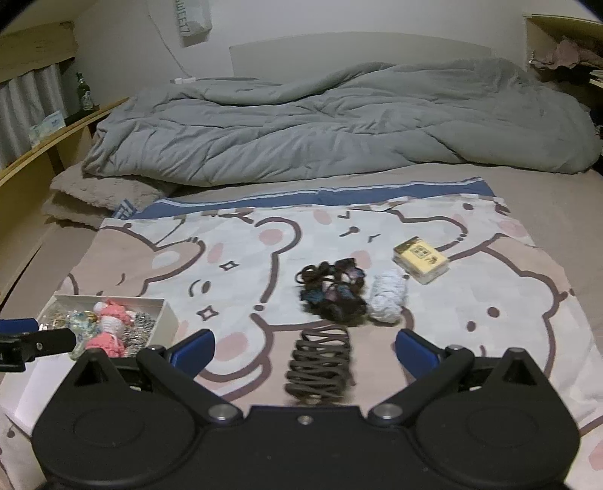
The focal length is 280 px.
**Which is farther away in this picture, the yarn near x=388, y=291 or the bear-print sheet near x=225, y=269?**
the bear-print sheet

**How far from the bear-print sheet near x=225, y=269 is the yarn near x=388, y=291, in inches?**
10.4in

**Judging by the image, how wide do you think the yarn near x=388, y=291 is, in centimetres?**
4.5cm

